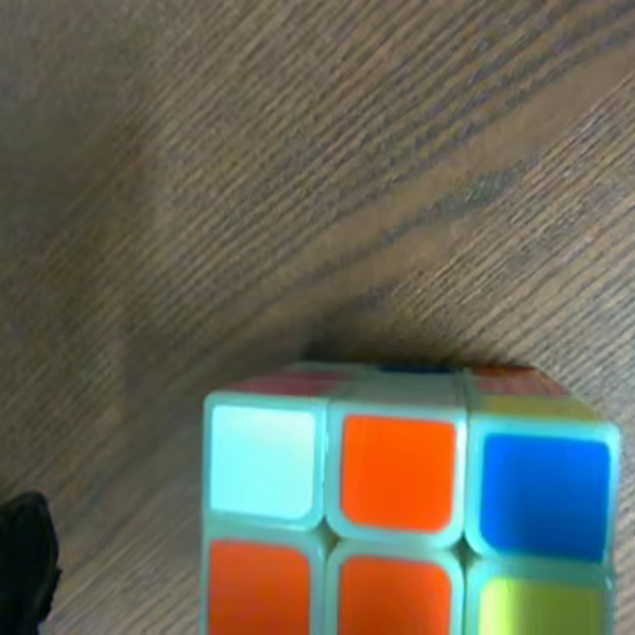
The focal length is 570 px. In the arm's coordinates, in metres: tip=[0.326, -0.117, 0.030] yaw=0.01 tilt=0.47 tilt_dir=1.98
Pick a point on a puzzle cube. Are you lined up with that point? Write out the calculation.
Puzzle cube: at (394, 584)
Spot straight below the gripper: (330, 525)
Gap right in the picture ~ 0.012 m
Gap up in the picture ~ -0.001 m
Picture right, in the arm's axes = (cos(yaw), sin(yaw)) = (cos(0.01), sin(0.01)) = (1.000, 0.010)
Picture up, in the arm's axes = (-sin(yaw), cos(yaw)) = (-0.010, 1.000)
Move = gap right * picture right + gap up * picture up = 0.012 * (1.000, 0.010) + (-0.001) * (-0.010, 1.000) = (0.012, -0.001) m
Goal = tip + move = (0.326, -0.117) + (0.012, -0.001) = (0.338, -0.118) m
Distance to move = sqrt(0.012**2 + (-0.001)**2) = 0.012 m
Lined up (within 0.02 m)? 0.012 < 0.02, so yes
